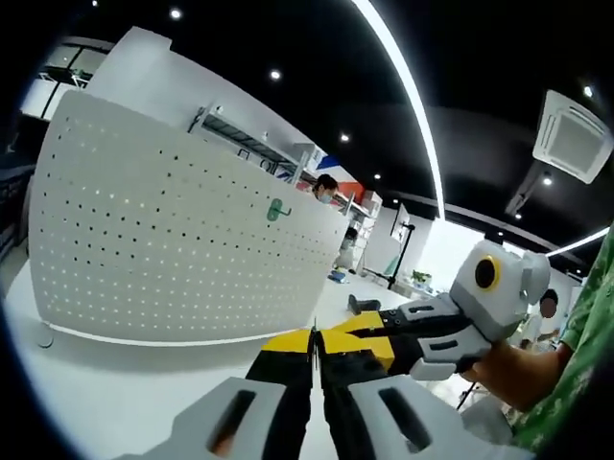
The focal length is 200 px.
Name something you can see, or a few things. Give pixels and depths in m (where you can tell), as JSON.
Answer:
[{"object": "person", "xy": [324, 189]}, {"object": "white bench", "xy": [106, 383]}, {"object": "green patterned sleeve", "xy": [576, 383]}, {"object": "mounting plate", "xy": [163, 239], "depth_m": 0.241}, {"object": "hook assembly", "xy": [314, 343]}]

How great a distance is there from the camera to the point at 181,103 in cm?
172.0

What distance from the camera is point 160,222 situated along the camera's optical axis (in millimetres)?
231

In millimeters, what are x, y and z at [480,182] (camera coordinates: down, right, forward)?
(-964, 3091, 2686)

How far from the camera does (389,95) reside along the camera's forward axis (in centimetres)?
196.5

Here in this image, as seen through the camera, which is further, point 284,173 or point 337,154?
point 337,154

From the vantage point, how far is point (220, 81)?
6.427 ft

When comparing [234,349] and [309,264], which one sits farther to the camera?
[309,264]

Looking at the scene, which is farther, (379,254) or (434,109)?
(379,254)

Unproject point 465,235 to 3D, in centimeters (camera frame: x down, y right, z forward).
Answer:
(0.8, 420.2, 439.1)

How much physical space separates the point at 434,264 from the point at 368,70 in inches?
187.12

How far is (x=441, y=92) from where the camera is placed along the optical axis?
4.829ft

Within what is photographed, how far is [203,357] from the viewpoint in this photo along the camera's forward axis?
0.980 ft

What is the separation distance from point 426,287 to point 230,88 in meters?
4.550

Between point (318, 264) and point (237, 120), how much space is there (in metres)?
2.720

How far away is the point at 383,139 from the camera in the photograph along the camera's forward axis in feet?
10.080

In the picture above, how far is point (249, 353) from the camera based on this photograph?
0.382 metres

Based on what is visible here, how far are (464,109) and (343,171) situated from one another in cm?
317.3
